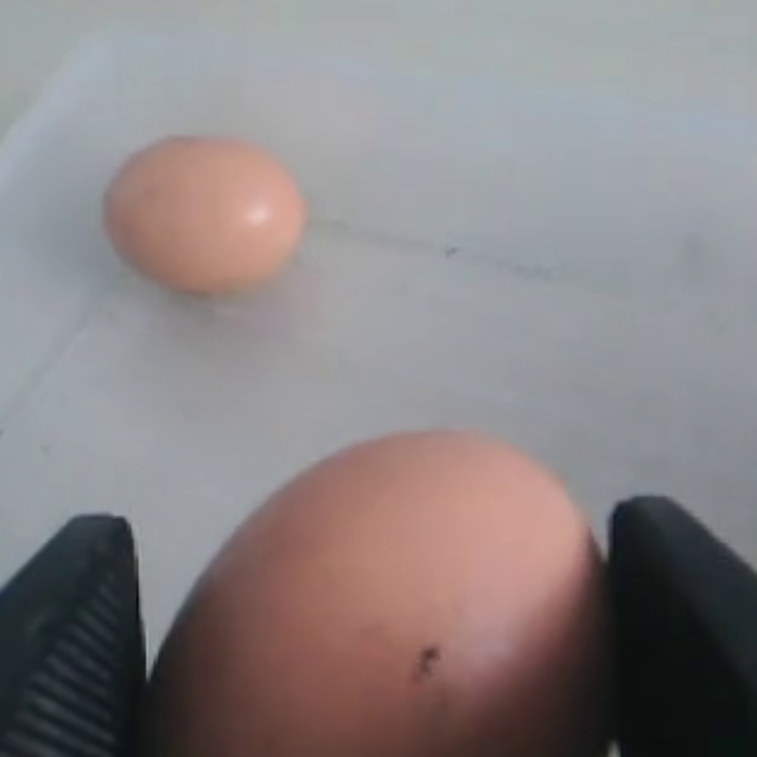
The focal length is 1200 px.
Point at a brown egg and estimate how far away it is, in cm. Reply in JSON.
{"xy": [383, 699], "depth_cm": 9.5}
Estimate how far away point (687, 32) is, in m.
0.369
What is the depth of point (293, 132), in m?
0.384
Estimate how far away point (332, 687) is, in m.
0.096
